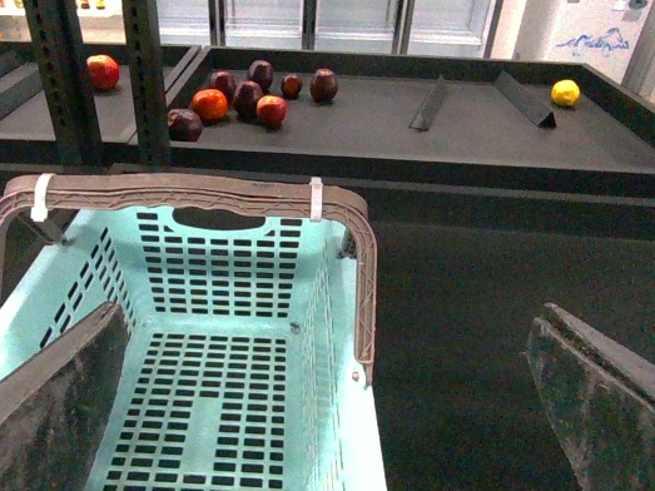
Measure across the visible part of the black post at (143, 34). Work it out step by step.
Actual size ~ 4.9 cm
Endpoints: (127, 37), (158, 33)
Apparent size = sqrt((158 - 127)**2 + (37 - 33)**2) = 31 px
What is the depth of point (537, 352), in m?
0.10
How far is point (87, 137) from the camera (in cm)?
91.5
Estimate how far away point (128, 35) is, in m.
0.78
